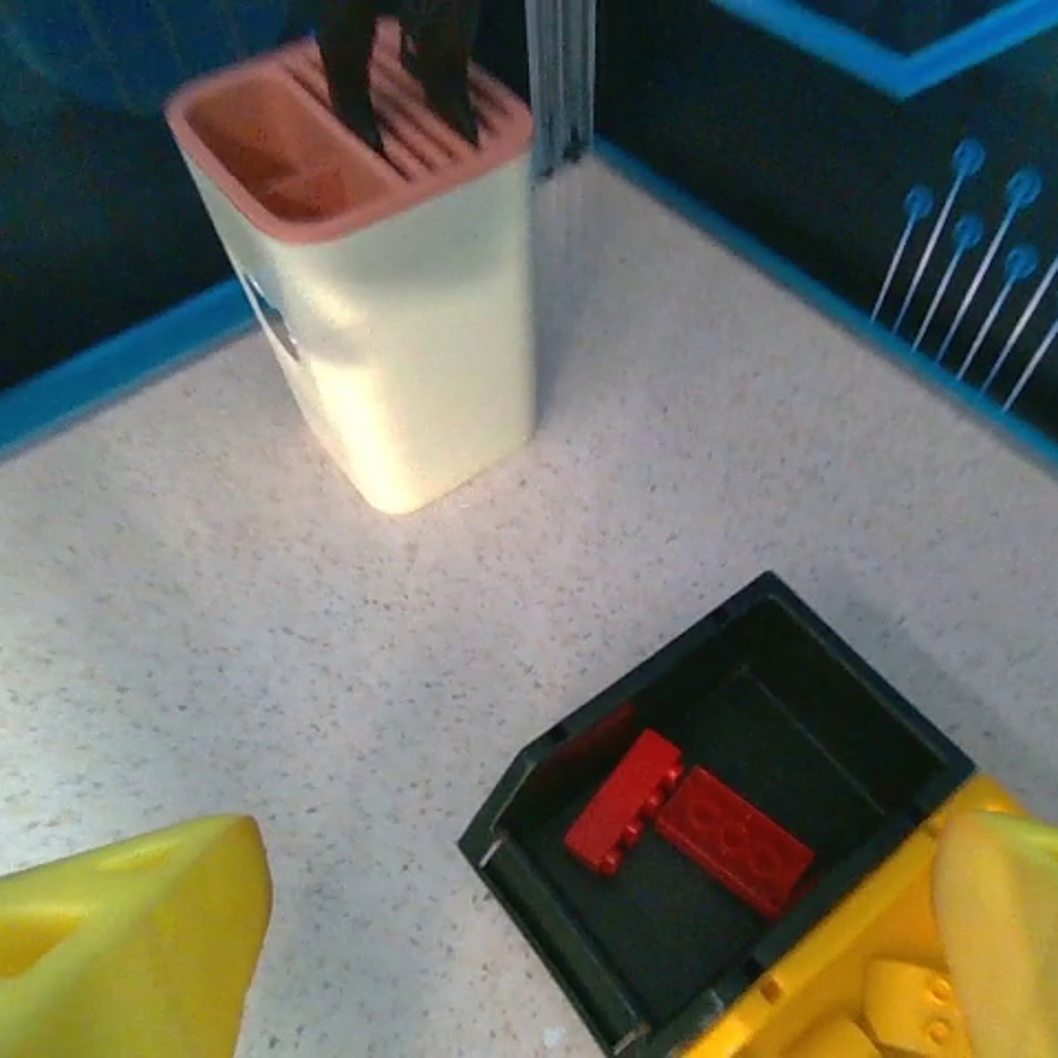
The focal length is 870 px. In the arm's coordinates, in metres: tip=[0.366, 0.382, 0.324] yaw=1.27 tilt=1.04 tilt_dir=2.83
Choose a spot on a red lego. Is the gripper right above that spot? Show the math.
Red lego: at (708, 821)
Going straight down, the gripper lands at: (581, 1033)
Offset right in the picture: about 0.057 m
Offset up in the picture: about 0.085 m
Picture right, in the arm's axes = (cos(yaw), sin(yaw)) = (cos(1.27), sin(1.27)) = (0.296, 0.955)
Picture up, in the arm's axes = (-sin(yaw), cos(yaw)) = (-0.955, 0.296)
Move = offset right * picture right + offset up * picture up = 0.057 * (0.296, 0.955) + 0.085 * (-0.955, 0.296) = (-0.064, 0.080) m
New position = tip + move = (0.366, 0.382) + (-0.064, 0.080) = (0.302, 0.462) m
Distance to move = sqrt((-0.064)^2 + 0.080^2) = 0.102 m
Lined up (within 0.02 m)? 0.102 >= 0.02, so no
